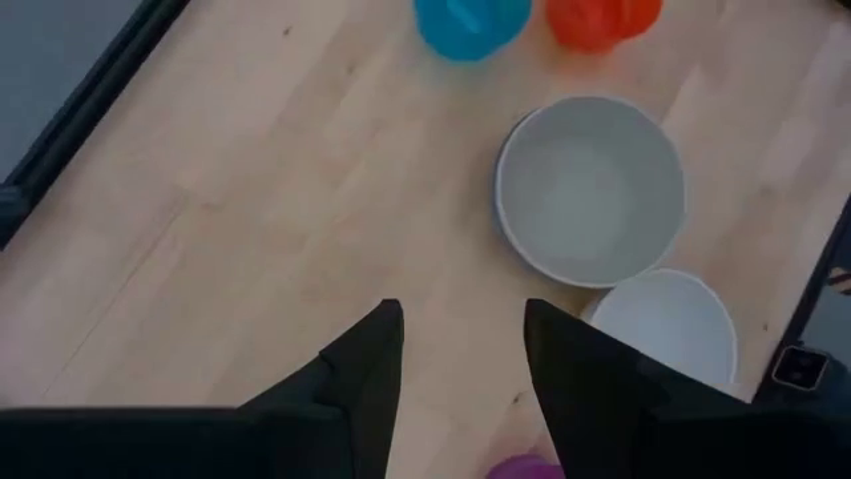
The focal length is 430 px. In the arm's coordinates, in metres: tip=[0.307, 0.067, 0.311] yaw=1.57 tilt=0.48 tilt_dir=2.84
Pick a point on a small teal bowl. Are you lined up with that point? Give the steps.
Small teal bowl: at (468, 27)
Where the gripper would land: (391, 298)
Offset right in the picture ~ 0.080 m
Offset up in the picture ~ 0.283 m
Picture right, in the arm's axes = (cos(yaw), sin(yaw)) = (cos(1.57), sin(1.57)) = (0.001, 1.000)
Picture up, in the arm's axes = (-sin(yaw), cos(yaw)) = (-1.000, 0.001)
Move = offset right * picture right + offset up * picture up = 0.080 * (0.001, 1.000) + 0.283 * (-1.000, 0.001) = (-0.283, 0.080) m
New position = tip + move = (0.307, 0.067) + (-0.283, 0.080) = (0.024, 0.147) m
Distance to move = sqrt((-0.283)**2 + 0.080**2) = 0.294 m
Lined up (within 0.02 m)? 0.294 >= 0.02, so no
